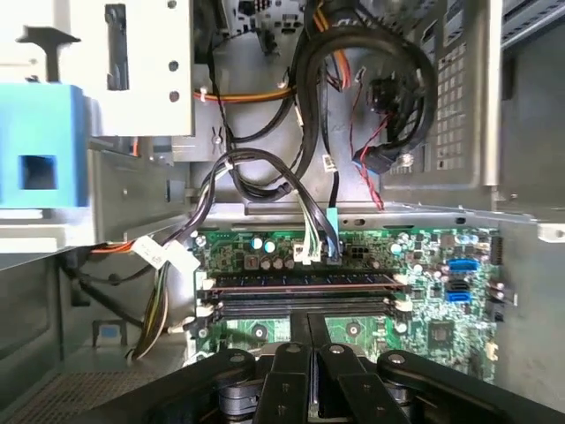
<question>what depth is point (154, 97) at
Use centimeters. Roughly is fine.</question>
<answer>12 cm</answer>
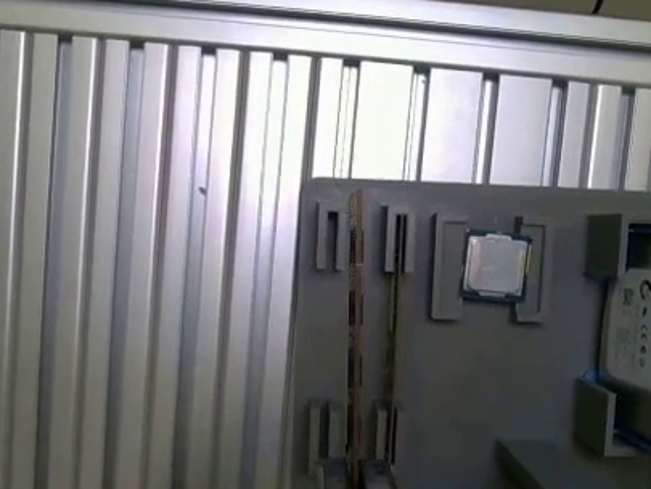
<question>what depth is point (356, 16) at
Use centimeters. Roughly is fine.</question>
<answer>36 cm</answer>
